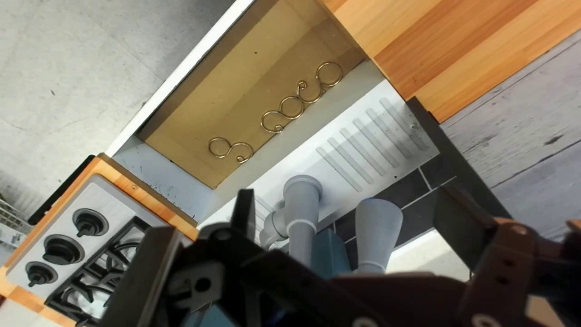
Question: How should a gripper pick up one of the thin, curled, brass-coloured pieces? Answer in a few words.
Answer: Pinch the thin wire gently

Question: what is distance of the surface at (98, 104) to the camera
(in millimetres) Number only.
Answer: 1026

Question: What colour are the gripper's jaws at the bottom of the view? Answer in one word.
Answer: Black

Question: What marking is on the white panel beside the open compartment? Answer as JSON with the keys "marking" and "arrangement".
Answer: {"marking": "grooves", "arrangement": "parallel"}

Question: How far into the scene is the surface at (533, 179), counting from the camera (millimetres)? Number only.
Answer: 233

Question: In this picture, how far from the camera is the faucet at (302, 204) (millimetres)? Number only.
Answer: 388

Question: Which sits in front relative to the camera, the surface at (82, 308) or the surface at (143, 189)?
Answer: surface at (143, 189)

